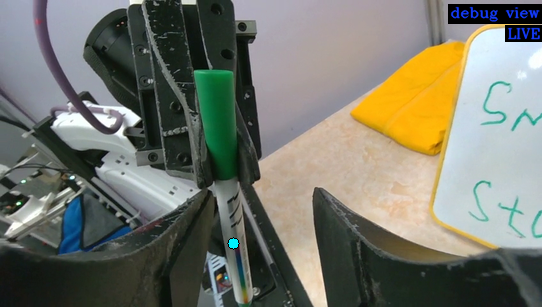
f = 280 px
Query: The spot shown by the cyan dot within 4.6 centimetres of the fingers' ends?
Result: yes
